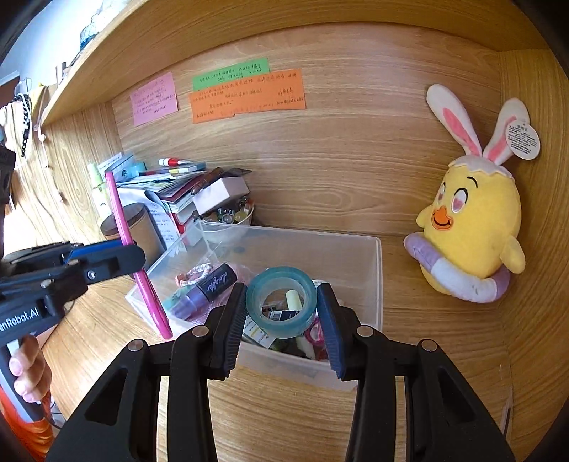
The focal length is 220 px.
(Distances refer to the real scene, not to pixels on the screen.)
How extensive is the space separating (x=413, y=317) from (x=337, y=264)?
0.122m

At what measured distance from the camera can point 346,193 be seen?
0.343m

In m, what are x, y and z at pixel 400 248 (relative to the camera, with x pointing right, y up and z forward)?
(0.198, -0.021, 0.324)

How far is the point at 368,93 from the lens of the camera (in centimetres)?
24.1

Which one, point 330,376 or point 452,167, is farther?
point 452,167

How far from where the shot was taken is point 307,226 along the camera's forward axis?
1.307 ft

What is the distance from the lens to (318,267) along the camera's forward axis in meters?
0.290

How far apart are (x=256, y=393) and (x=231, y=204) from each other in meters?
0.289

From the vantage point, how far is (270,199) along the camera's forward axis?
0.392m

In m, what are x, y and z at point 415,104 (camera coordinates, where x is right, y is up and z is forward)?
(0.189, 0.184, 0.223)

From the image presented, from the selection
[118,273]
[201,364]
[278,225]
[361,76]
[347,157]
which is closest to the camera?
[201,364]

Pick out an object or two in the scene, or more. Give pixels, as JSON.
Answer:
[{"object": "blue tape roll", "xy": [282, 302]}, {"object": "clear plastic bin", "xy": [375, 284]}]

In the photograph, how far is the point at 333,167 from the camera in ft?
1.069

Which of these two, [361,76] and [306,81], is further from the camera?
[306,81]

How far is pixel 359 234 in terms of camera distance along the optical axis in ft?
1.233

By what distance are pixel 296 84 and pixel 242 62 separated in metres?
0.096

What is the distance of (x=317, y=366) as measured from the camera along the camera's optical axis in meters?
0.136

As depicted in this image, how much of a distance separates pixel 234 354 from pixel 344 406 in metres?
0.159
